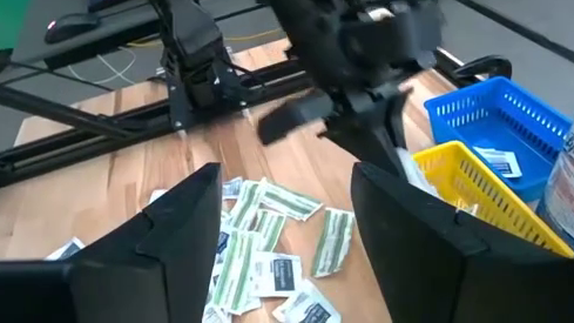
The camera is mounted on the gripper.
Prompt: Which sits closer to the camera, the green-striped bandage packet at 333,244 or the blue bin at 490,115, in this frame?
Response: Pretty sure it's the green-striped bandage packet.

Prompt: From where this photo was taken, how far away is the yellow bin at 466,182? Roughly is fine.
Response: About 41 centimeters.

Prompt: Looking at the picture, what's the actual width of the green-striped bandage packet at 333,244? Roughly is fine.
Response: Looks like 3 centimeters.

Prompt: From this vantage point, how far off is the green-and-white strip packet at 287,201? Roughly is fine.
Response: Estimated at 46 centimeters.

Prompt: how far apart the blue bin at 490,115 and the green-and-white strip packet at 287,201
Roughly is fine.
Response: Straight line: 29 centimeters.

